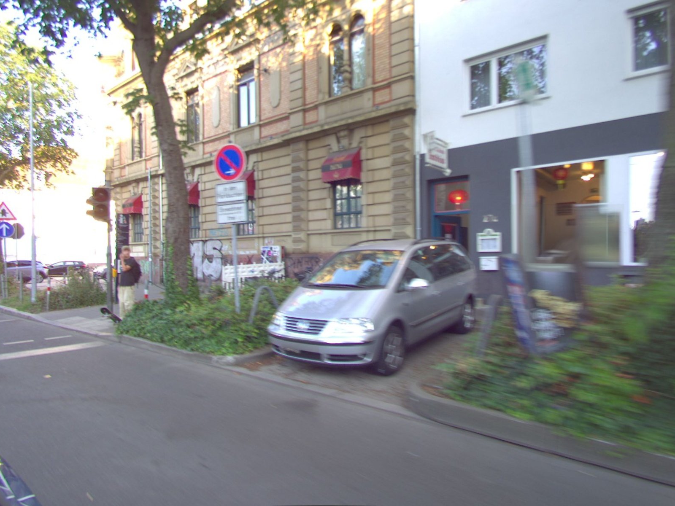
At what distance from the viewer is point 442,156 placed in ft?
34.6

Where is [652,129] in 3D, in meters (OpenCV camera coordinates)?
(6.07, -2.32, 8.26)

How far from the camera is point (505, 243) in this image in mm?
9928

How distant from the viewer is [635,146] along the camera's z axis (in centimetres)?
836

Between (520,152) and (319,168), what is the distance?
5937 millimetres

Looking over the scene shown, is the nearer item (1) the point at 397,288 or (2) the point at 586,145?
(1) the point at 397,288

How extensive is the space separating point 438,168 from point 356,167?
2.40 m

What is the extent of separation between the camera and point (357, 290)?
17.9 feet

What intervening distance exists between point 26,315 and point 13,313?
1138mm

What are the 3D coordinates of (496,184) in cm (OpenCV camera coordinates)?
(375, -157, 1005)

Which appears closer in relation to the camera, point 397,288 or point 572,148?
point 397,288

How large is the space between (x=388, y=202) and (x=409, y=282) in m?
6.32

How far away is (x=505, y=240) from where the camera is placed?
9954mm

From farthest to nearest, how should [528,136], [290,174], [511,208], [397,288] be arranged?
[290,174] → [511,208] → [397,288] → [528,136]

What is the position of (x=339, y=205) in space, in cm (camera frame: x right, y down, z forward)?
(6, -141, 1292)

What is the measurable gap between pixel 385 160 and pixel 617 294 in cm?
839

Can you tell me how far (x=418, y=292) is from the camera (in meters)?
5.87

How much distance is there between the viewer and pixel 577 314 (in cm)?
373

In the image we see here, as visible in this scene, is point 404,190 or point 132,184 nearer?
point 404,190

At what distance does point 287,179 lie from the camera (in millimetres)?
14184

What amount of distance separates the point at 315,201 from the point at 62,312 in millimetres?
8069

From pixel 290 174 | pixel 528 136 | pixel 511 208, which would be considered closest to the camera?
pixel 528 136

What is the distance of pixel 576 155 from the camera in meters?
9.01
